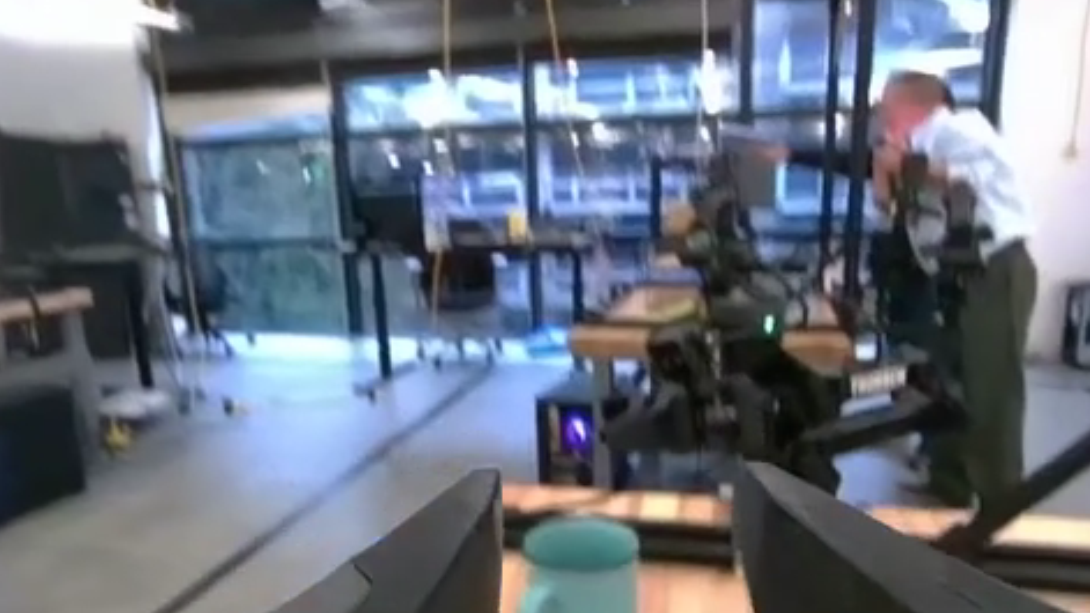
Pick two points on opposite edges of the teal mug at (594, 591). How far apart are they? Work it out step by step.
Physical size ≈ 9.9 cm
Endpoints: (524, 591), (637, 591)
Size in the image = 637 - 524 = 113 px
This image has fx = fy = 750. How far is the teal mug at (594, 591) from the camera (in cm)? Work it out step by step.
Depth = focal length × physical size / size in the image = 750 × 9.9 / 113 = 65.7 cm
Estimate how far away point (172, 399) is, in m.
4.323
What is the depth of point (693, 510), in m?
0.955
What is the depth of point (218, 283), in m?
5.491
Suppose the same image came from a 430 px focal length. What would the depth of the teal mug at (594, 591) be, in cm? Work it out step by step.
Depth = focal length × physical size / size in the image = 430 × 9.9 / 113 = 37.7 cm
